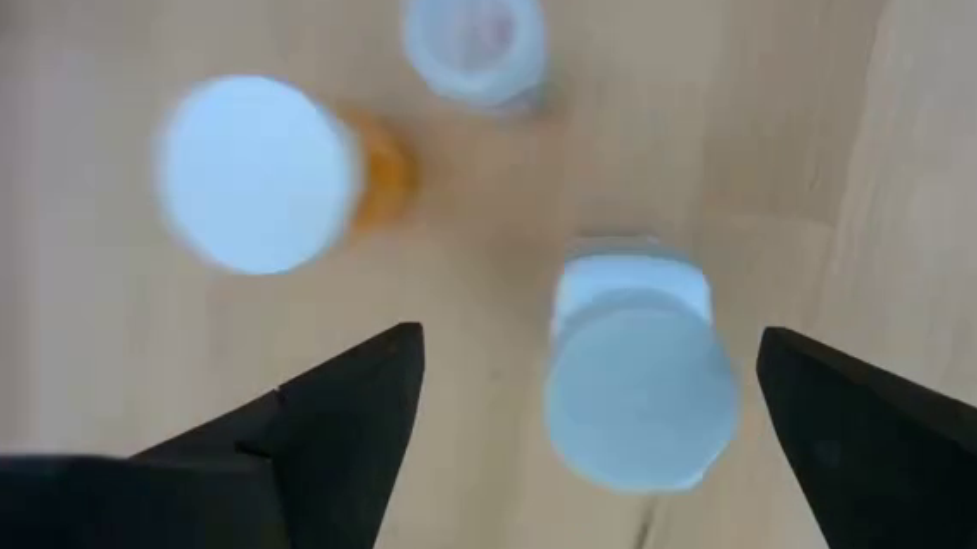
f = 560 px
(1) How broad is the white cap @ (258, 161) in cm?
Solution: Somewhere near 4.5 centimeters.
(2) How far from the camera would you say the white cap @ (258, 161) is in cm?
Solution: That's 12.6 centimeters.
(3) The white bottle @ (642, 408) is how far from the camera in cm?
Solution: It's about 11.0 centimeters away.
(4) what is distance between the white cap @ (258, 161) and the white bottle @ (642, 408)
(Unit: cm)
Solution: Around 10.0 centimeters, point to point.
